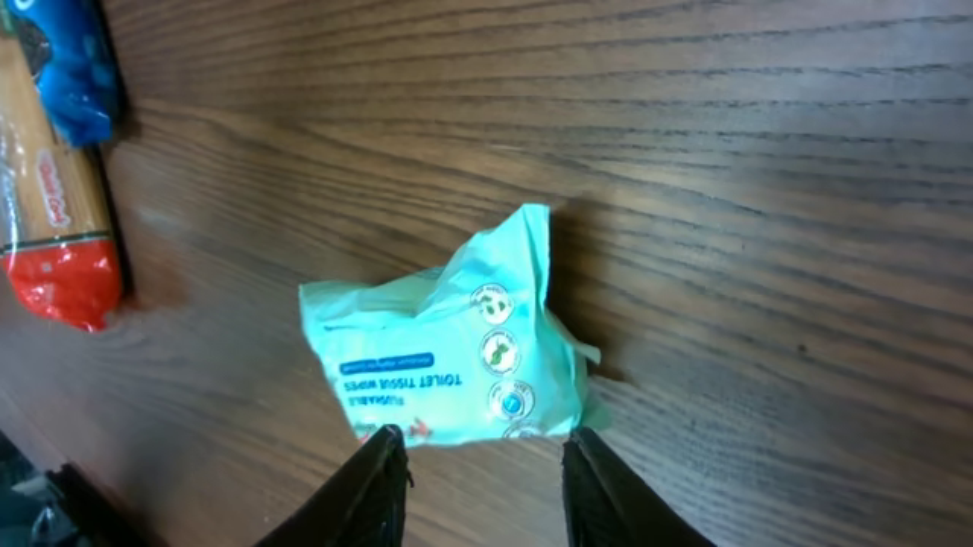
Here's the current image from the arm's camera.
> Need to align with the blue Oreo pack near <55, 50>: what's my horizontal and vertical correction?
251 millimeters left, 70 millimeters up
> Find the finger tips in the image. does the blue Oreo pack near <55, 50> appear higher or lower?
higher
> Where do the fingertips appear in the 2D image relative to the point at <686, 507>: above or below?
above
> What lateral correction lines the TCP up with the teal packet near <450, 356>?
10 millimeters left
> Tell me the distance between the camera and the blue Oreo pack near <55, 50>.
286 millimeters
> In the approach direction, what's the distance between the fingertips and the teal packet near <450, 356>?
59 millimeters
